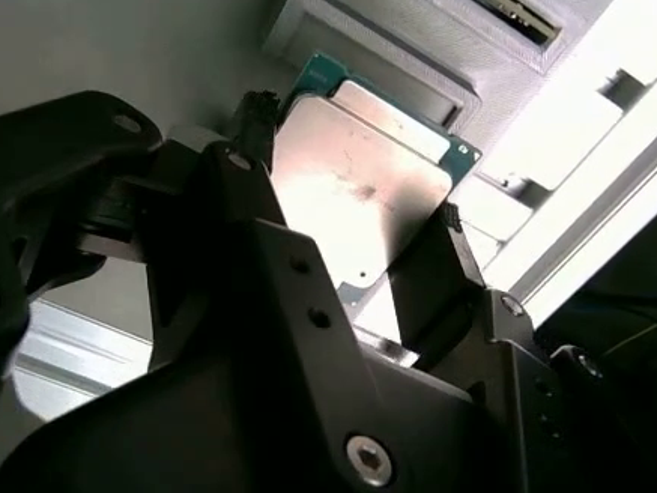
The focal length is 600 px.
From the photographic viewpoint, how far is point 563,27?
14.0 centimetres

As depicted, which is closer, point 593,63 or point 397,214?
point 397,214

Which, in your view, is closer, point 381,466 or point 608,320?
point 381,466

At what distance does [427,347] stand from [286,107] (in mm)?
63

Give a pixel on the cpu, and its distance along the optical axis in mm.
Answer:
(349,200), 147 mm

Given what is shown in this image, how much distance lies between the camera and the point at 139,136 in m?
0.108

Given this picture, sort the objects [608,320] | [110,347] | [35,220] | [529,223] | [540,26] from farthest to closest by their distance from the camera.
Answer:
[608,320], [110,347], [529,223], [540,26], [35,220]

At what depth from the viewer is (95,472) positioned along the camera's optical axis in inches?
2.27

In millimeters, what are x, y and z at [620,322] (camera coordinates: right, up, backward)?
(619, -162, -1282)

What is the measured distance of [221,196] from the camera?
0.335 ft

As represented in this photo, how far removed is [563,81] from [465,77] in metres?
0.033

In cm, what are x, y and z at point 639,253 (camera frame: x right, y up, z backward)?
(60.0, -1.4, -117.5)

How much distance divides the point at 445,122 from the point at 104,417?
0.417ft

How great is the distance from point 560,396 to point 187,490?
0.228 feet

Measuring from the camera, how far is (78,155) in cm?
9.4

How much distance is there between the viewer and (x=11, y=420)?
6.5cm

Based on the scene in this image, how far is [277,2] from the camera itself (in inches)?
6.19

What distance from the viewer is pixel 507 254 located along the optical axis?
8.39 inches
